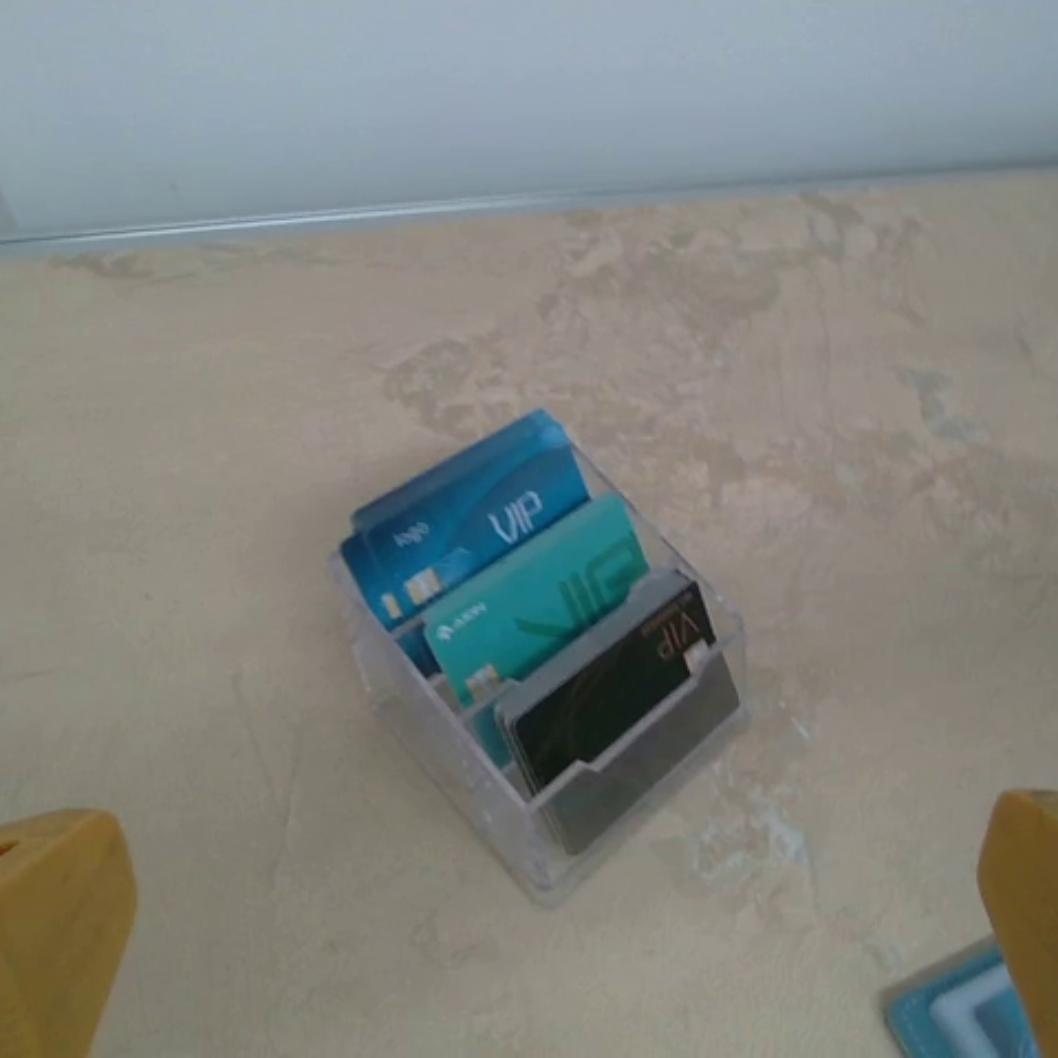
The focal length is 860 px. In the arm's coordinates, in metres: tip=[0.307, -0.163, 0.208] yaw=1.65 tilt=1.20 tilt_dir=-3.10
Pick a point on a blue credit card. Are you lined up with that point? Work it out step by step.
Blue credit card: pixel (424, 538)
Going straight down, the gripper lands: below the image
Gap right in the image ≈ -0.027 m
Gap up in the image ≈ 0.150 m
Image right, in the arm's axes = (cos(yaw), sin(yaw)) = (cos(1.65), sin(1.65)) = (-0.079, 0.997)
Image up, in the arm's axes = (-sin(yaw), cos(yaw)) = (-0.997, -0.079)
Move = gap right × image right + gap up × image up = -0.027 × (-0.079, 0.997) + 0.150 × (-0.997, -0.079) = (-0.147, -0.039) m
New position = tip + move = (0.307, -0.163) + (-0.147, -0.039) = (0.160, -0.202) m
Distance to move = √((-0.147)² + (-0.039)²) = 0.152 m
Lined up (within 0.02 m)? 0.152 ≥ 0.02, so no
